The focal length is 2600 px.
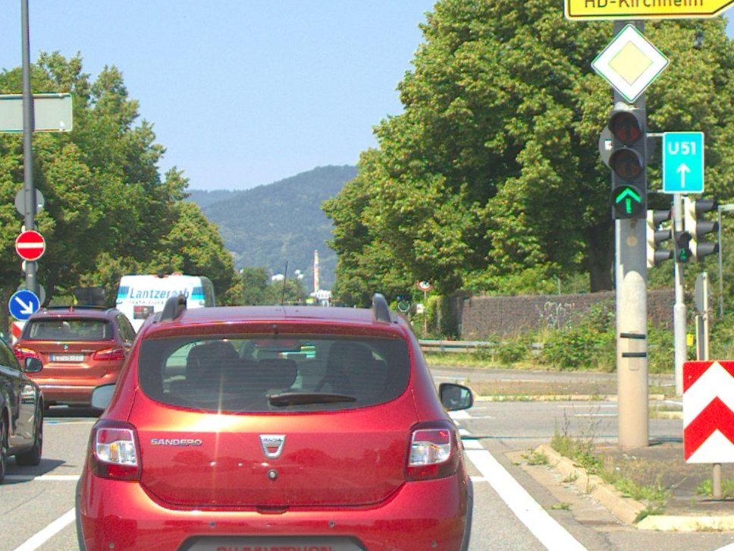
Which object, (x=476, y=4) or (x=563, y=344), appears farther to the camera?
(x=476, y=4)

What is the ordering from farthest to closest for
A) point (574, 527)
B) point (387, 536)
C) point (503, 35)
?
point (503, 35), point (574, 527), point (387, 536)

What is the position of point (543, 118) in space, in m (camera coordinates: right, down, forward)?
(5.25, -4.64, 77.51)

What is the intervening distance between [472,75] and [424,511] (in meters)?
68.3

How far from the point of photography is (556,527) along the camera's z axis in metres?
18.5

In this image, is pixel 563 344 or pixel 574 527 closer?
pixel 574 527

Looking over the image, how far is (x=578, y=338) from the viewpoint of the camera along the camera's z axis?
6567 cm

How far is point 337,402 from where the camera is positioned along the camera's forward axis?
10749 mm

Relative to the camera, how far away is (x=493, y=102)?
78.1m

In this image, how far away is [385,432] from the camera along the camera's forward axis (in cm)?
1072

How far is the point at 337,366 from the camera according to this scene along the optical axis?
35.7ft

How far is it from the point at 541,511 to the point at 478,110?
58.2m

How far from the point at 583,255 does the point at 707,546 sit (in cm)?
6225

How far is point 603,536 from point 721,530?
836mm

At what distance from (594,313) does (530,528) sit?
5176cm

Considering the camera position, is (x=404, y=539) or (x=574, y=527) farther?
(x=574, y=527)

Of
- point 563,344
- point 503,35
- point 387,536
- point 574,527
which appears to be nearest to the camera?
point 387,536

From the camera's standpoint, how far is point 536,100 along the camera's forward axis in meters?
78.8

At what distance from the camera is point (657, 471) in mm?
23131

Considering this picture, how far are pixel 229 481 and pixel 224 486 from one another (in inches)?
1.5

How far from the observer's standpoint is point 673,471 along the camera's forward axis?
23.3 m

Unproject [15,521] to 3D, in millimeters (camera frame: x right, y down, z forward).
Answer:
(-2537, 1766, 18694)

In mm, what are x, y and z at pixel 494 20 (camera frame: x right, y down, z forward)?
(3841, -7626, 78581)
